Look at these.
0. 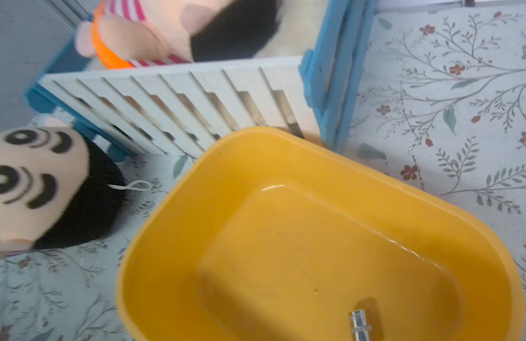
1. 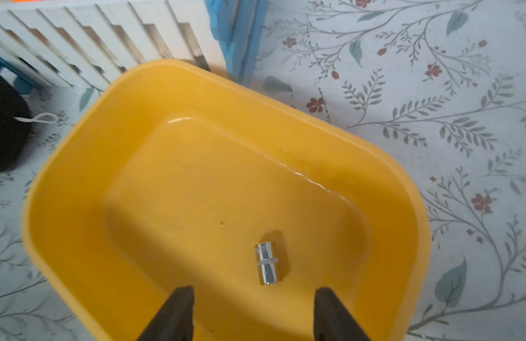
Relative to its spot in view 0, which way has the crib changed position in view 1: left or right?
Left
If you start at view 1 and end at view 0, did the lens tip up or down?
Up
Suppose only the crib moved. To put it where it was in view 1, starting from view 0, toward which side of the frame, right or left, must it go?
Left
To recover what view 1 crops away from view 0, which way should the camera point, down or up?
Up
